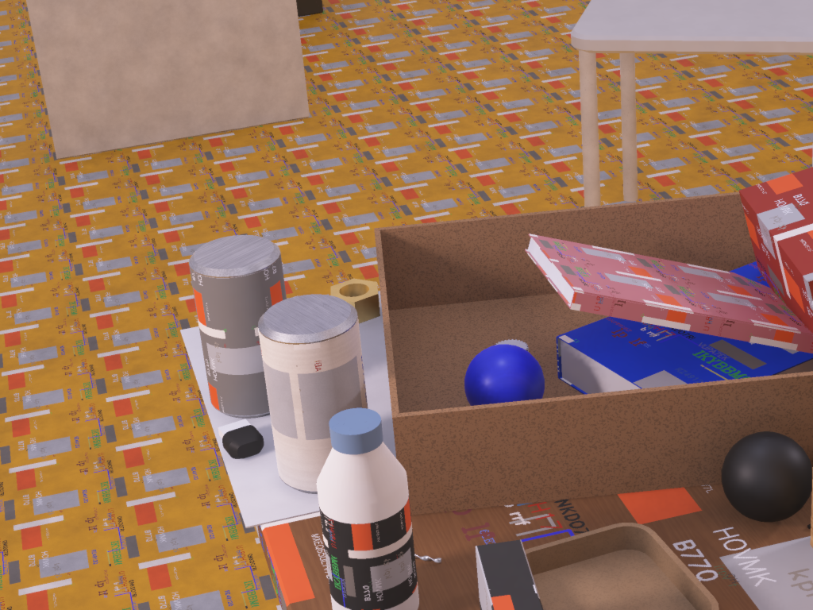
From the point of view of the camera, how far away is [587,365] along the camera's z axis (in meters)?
1.17

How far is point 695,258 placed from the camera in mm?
1328

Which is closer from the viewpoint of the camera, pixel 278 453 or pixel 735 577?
pixel 735 577

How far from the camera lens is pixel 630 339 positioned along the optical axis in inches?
46.40

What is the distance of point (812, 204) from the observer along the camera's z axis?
3.842ft

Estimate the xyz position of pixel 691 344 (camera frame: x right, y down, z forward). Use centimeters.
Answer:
(20.3, 2.8, 116.5)

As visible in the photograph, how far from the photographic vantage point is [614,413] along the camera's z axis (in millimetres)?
1044

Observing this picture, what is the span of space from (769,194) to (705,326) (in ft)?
0.54

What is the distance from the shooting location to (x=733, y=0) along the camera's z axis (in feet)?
9.07

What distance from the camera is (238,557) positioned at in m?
2.23

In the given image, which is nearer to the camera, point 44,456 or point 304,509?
point 304,509

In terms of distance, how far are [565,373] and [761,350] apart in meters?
0.14

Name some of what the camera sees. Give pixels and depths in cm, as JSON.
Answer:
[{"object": "ball", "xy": [767, 476], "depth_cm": 99.8}]

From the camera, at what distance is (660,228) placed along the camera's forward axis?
131.4cm

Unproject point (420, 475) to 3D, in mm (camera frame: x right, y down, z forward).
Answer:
(9, 110, 1057)

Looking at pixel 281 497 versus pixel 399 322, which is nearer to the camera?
pixel 281 497

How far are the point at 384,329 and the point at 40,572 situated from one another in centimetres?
124.1

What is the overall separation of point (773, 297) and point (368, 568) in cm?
41.9
